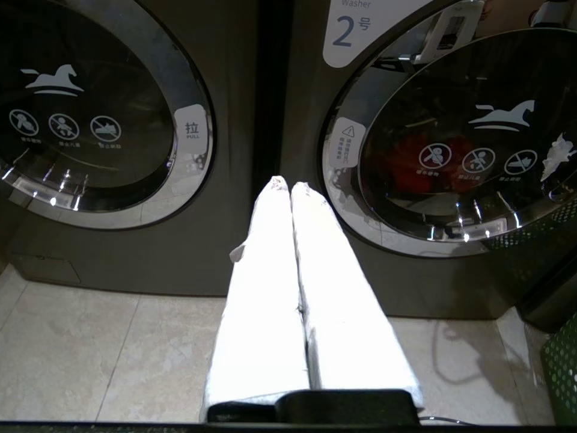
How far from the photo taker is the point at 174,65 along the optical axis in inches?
24.00

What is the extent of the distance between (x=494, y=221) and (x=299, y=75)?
1.708 ft

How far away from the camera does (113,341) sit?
1.03 m

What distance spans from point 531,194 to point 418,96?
34.3 cm

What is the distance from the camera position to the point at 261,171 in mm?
832

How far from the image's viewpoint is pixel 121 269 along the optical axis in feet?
3.35

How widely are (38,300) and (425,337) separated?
3.642ft

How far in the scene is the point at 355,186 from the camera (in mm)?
778

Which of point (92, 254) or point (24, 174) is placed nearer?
point (24, 174)

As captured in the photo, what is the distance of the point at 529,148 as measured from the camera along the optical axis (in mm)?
721

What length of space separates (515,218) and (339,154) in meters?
0.41

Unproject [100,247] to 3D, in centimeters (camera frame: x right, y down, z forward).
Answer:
(-47.5, 7.7, 94.6)

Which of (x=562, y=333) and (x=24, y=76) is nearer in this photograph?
(x=24, y=76)

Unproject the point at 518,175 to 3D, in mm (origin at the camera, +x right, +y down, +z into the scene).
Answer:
(421, -75, 767)

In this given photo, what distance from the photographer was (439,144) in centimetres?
71.5

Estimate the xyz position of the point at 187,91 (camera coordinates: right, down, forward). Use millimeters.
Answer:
(-170, -208, 643)

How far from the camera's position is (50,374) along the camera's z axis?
3.114 ft

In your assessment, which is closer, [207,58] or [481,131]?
[207,58]

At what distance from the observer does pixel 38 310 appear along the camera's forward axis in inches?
41.69

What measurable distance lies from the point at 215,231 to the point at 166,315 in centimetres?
34.9

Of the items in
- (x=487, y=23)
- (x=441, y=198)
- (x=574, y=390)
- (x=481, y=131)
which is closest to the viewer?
(x=487, y=23)

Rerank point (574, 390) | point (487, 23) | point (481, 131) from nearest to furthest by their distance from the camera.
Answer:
point (487, 23) → point (481, 131) → point (574, 390)

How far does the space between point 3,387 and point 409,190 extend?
107.6 cm
